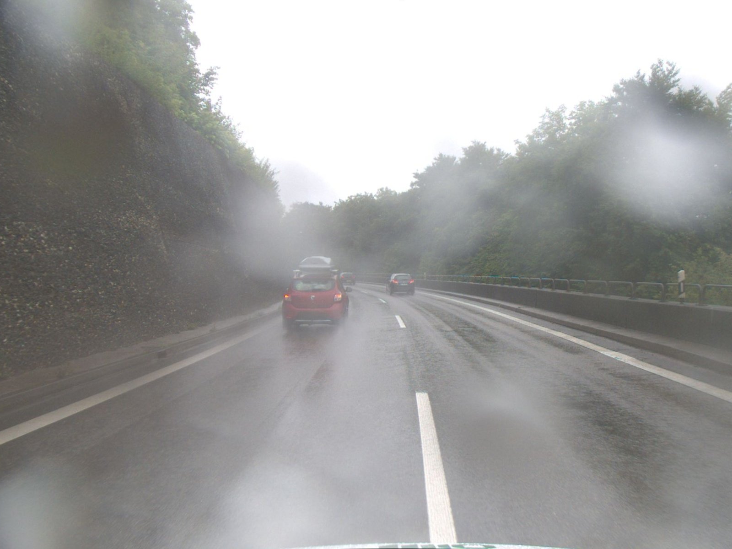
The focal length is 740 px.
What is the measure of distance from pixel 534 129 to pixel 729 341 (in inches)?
1587

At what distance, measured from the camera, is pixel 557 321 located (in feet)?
74.6

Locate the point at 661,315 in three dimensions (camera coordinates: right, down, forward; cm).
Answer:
(647, 87, 1593)

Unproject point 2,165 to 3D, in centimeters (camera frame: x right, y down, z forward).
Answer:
(-553, -159, 1150)

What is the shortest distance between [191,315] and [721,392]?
13246 millimetres

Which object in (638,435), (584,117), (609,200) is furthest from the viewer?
(584,117)

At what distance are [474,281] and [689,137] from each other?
38.0 m

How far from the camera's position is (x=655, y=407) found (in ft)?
27.9

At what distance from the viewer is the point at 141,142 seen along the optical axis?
19092mm

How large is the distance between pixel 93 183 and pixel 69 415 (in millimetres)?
7868

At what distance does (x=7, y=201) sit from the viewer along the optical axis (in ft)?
37.2

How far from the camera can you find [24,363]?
10559 millimetres

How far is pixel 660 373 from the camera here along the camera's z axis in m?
11.2

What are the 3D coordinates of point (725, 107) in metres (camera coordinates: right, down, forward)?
(18.96, -8.38, 38.15)

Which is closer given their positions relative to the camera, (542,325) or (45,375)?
(45,375)

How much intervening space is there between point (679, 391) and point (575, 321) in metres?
11.1

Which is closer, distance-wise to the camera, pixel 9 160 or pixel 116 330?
pixel 9 160

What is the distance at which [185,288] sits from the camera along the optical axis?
19.3m

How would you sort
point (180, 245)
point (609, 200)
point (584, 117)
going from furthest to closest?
point (584, 117)
point (609, 200)
point (180, 245)

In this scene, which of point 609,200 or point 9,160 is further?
point 609,200

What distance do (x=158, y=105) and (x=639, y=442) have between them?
1867 cm

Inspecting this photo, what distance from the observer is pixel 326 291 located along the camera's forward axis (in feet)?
62.0

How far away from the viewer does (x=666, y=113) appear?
3711 centimetres
